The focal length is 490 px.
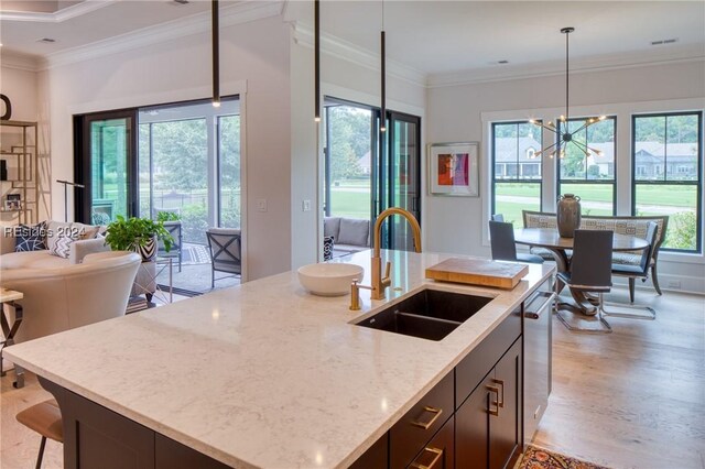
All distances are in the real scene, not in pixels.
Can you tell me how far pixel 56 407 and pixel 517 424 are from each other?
192 centimetres

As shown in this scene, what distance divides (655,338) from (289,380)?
434cm

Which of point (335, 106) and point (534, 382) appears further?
point (335, 106)

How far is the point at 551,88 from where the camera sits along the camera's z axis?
670cm

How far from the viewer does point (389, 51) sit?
5.96 meters

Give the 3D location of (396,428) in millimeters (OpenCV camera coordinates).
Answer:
(102, 457, 1152)

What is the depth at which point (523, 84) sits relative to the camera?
688 cm

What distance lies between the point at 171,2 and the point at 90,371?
4178 mm

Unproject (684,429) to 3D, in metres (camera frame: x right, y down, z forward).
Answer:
(1.92, 1.13, 2.83)

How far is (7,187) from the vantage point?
687 cm

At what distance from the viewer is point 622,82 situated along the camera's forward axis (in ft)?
20.6

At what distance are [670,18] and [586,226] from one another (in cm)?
261

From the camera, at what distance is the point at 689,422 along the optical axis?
2.92 m

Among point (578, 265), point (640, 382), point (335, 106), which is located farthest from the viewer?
point (335, 106)

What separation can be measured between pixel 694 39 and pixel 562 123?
5.49 ft

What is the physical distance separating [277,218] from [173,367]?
133 inches

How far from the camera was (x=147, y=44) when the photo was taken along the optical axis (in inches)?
219

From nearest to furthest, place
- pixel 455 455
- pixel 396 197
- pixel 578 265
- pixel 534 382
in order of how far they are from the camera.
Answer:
pixel 455 455, pixel 534 382, pixel 578 265, pixel 396 197

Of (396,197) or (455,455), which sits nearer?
(455,455)

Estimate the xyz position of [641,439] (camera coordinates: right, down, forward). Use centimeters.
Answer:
(161, 115, 274)

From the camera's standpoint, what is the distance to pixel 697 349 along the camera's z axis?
13.5 feet

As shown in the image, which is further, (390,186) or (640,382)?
(390,186)

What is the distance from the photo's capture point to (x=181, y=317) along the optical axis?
1825mm
